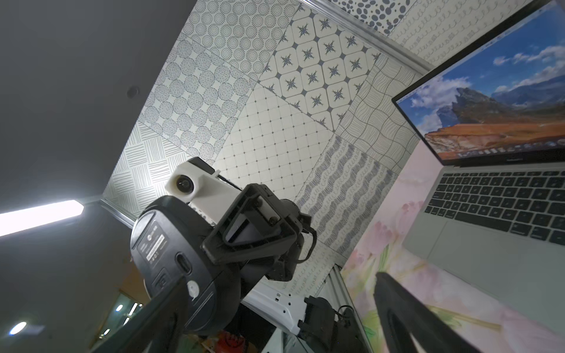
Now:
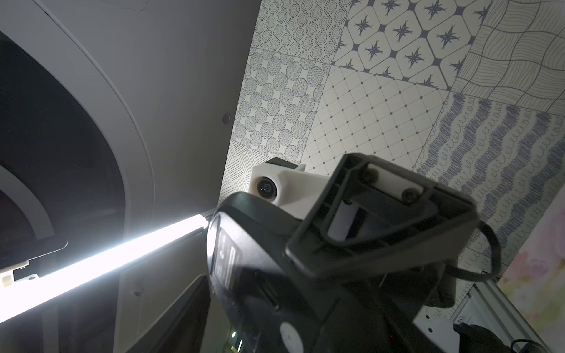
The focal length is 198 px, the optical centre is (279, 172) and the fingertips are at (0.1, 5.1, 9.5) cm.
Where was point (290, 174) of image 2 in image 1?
[207, 179]
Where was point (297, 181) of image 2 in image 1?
[211, 184]
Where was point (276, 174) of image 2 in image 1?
[196, 177]
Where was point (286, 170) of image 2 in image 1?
[205, 175]
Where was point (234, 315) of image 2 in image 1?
[151, 275]
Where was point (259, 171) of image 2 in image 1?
[181, 169]
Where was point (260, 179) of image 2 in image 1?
[181, 176]
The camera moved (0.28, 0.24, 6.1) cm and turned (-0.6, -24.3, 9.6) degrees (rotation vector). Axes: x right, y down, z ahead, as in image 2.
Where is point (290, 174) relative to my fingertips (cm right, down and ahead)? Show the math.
In image 1: (207, 179)
Lens distortion: small
Without the rotation = (207, 179) rotated by (0.6, 24.3, -9.6) degrees = (295, 181)
Disparity in y = 181 - 174 = 7 px, too small to triangulate
Depth ≈ 16.3 cm
Right of the camera = (x - centre x) · depth / focal length = (290 - 279) · 16.3 / 198 = 0.9 cm
Down from the camera = (y - centre y) · depth / focal length = (174 - 172) · 16.3 / 198 = 0.2 cm
Offset = (right, down, depth) - fingertips = (0.9, 0.2, 16.3) - (0.1, 5.1, 9.5) = (0.8, -4.9, 6.8) cm
Would the fingertips close on that exact spot? no
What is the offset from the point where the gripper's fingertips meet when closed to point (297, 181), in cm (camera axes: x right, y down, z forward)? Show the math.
In image 1: (211, 184)
Lens distortion: small
Without the rotation = (211, 184) rotated by (0.6, 24.3, -9.6) degrees = (300, 185)
Disparity in y = 185 - 181 = 4 px, too small to triangulate
Depth ≈ 16.5 cm
Right of the camera = (x - centre x) · depth / focal length = (297 - 279) · 16.5 / 198 = 1.5 cm
Down from the camera = (y - centre y) · depth / focal length = (181 - 172) · 16.5 / 198 = 0.8 cm
Offset = (right, down, depth) - fingertips = (1.5, 0.8, 16.5) - (0.1, 5.1, 9.5) = (1.4, -4.3, 7.0) cm
Would the fingertips close on that exact spot? no
